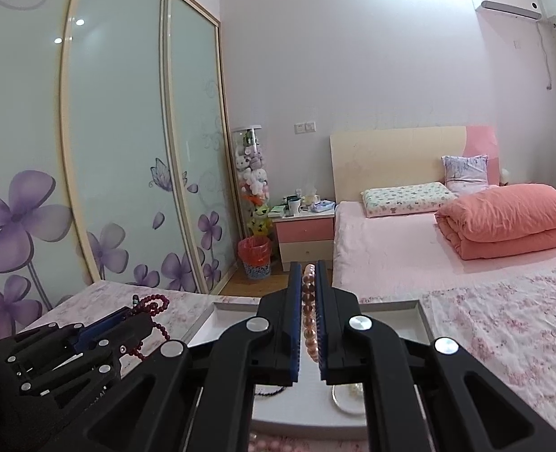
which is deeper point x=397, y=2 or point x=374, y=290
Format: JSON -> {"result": "point x=397, y=2"}
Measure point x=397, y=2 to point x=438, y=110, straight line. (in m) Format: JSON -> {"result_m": 1.05}
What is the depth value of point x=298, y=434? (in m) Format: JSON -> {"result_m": 0.21}
